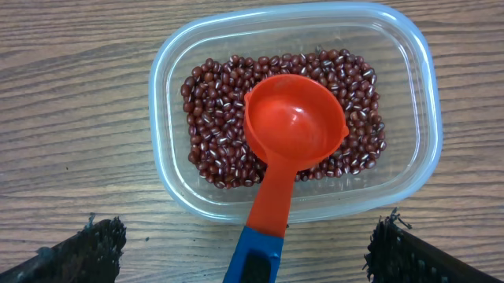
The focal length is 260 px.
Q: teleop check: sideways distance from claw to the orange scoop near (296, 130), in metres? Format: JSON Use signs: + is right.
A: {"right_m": 0.031}
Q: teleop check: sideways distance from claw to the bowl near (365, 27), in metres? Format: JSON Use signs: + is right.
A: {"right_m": 0.068}
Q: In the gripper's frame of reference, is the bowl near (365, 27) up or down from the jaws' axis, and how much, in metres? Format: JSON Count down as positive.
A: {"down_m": -0.069}
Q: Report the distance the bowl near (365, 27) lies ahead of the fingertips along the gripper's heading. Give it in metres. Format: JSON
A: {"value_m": 0.093}
